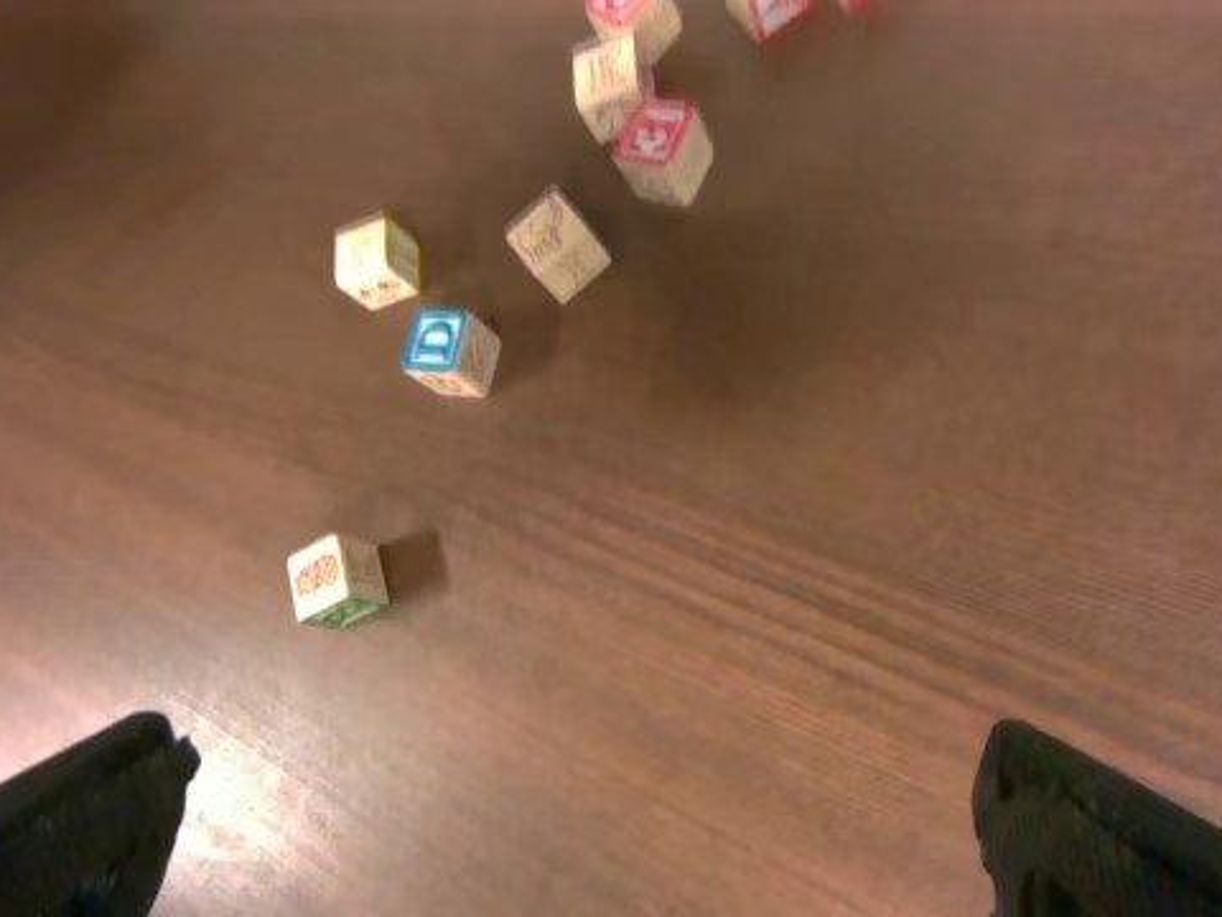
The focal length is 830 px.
Question: Looking at the pale pineapple-marked cube at (375, 245), how wide is it in centimetres? Format: JSON
Answer: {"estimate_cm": 4.0}

